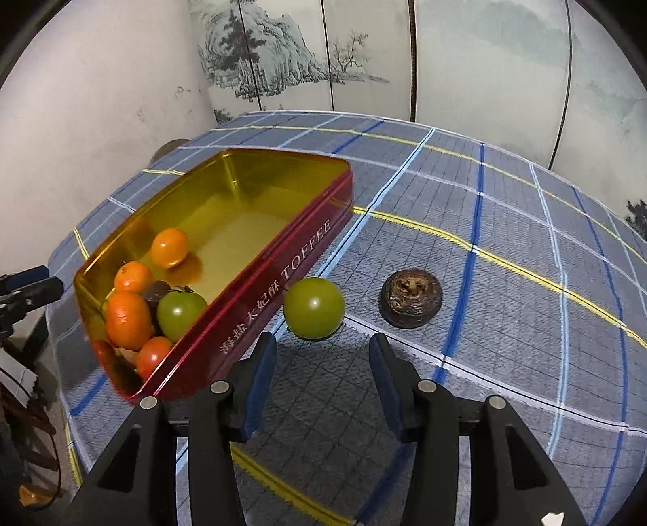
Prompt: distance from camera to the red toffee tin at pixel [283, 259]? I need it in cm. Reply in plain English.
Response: The z-distance from the camera to the red toffee tin at pixel [283, 259] is 15.2 cm.

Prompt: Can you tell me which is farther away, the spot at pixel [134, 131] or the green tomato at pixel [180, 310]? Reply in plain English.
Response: Looking at the spot at pixel [134, 131] and the green tomato at pixel [180, 310], the one further back is the spot at pixel [134, 131].

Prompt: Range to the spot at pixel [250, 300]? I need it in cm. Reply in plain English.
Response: Along the camera's viewing axis, the spot at pixel [250, 300] is 13.6 cm out.

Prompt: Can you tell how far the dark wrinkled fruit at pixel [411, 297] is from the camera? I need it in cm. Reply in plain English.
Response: In this image, the depth of the dark wrinkled fruit at pixel [411, 297] is roughly 13.8 cm.

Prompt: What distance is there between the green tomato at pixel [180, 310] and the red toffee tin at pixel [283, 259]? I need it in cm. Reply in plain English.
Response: The vector from the green tomato at pixel [180, 310] to the red toffee tin at pixel [283, 259] has a length of 7.4 cm.

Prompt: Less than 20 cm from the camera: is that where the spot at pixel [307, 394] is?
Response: yes

